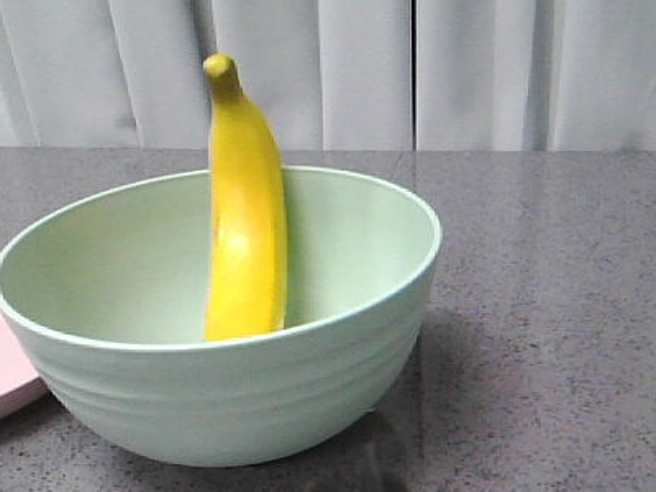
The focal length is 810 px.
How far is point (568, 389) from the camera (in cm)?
41.4
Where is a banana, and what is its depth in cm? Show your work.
Location: (250, 227)
Endpoints: (213, 196), (283, 196)
Size in the image = 283 − 213 = 70 px
Real size ≈ 3.6 cm
Distance from the camera = focal length × real size ÷ size in the image = 810 × 3.6 ÷ 70 = 41.7 cm
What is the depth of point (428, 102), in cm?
75.4
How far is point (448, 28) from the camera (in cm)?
71.2
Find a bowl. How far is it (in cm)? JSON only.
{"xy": [100, 287], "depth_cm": 42.0}
